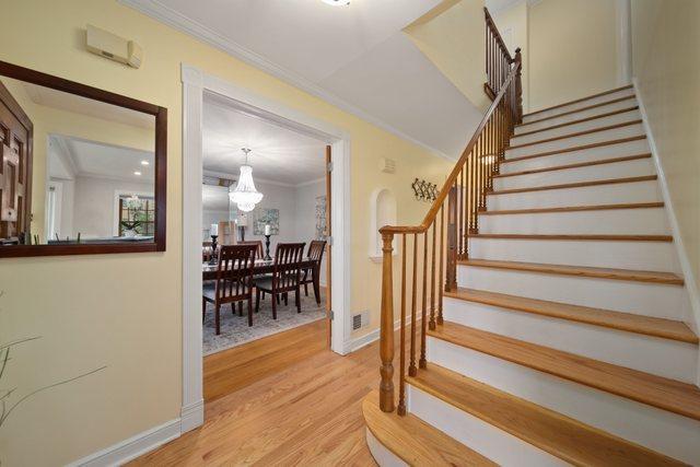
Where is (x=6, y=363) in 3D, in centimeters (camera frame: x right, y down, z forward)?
(-141, 53, 105)

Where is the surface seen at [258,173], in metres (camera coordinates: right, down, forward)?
(-1.92, -1.26, 5.39)

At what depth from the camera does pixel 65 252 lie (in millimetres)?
1171

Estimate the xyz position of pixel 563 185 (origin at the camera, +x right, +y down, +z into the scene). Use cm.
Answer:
(162, -36, 194)

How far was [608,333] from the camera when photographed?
3.78 feet

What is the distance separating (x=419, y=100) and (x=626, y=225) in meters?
1.82

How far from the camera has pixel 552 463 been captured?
95cm

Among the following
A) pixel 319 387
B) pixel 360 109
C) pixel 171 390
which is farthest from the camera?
pixel 360 109

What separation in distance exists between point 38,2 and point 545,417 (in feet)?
9.35

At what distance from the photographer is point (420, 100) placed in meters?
2.45

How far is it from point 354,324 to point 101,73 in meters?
2.50

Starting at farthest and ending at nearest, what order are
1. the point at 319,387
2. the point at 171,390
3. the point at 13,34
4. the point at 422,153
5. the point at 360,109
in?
the point at 422,153 > the point at 360,109 > the point at 319,387 > the point at 171,390 > the point at 13,34

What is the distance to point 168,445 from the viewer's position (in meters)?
1.41

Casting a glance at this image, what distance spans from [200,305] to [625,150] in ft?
10.8

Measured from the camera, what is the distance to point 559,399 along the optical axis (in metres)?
1.12

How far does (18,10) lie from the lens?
1.09 meters

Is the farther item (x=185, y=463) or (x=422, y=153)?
(x=422, y=153)

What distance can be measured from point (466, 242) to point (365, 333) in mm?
1416

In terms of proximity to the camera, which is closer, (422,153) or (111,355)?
(111,355)

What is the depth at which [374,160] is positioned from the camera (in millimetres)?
2787

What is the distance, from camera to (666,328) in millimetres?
1068

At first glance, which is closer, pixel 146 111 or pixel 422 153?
pixel 146 111

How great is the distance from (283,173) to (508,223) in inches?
176
